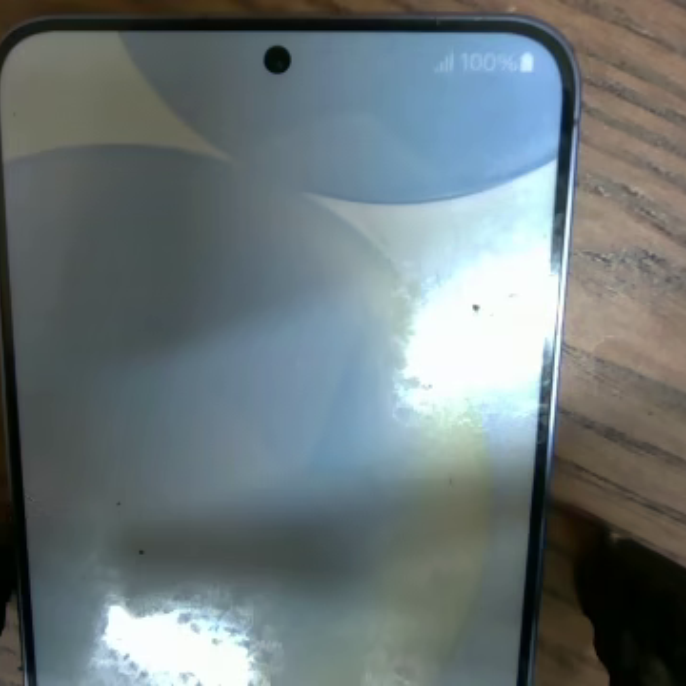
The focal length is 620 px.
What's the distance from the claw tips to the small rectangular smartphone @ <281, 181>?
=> 0.057 metres
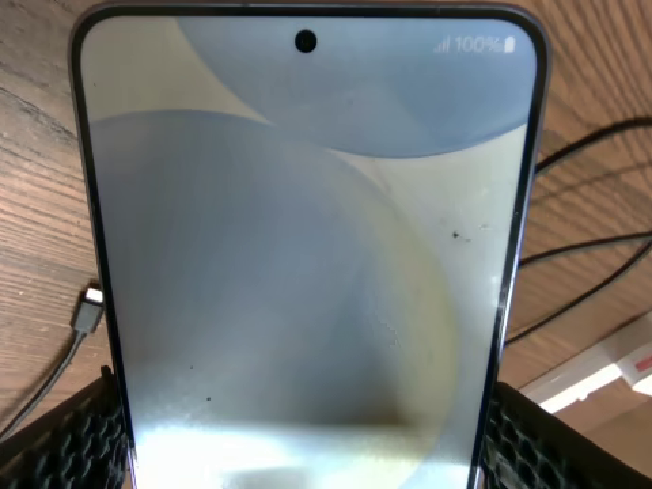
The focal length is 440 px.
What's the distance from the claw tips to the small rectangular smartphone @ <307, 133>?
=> 0.057 metres
